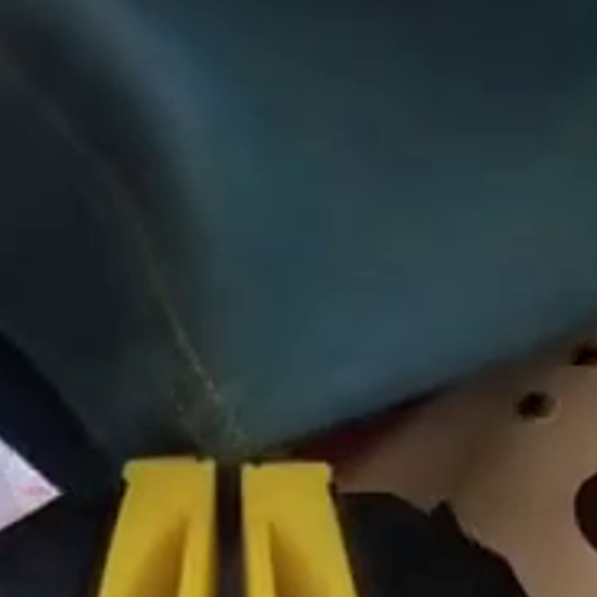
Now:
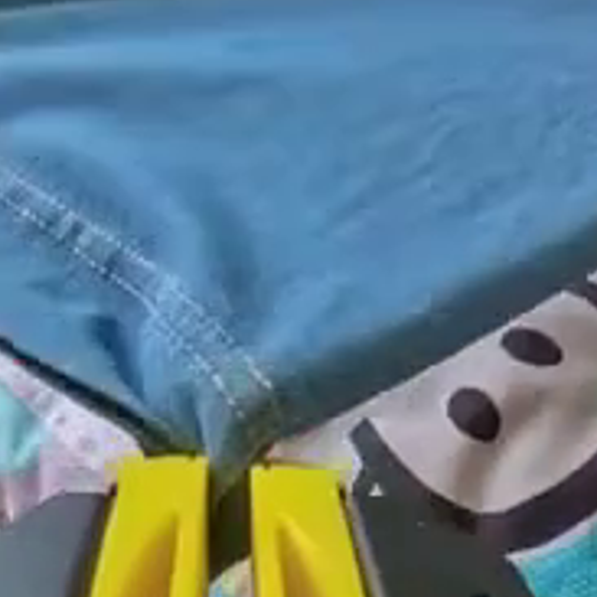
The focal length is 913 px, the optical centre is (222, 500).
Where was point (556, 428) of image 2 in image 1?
out of view
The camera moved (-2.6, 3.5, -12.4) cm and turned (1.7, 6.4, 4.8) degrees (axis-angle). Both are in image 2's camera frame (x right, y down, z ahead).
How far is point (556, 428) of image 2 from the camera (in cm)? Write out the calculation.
In image 1: out of view, so can't triangulate
Depth ≈ 32.1 cm
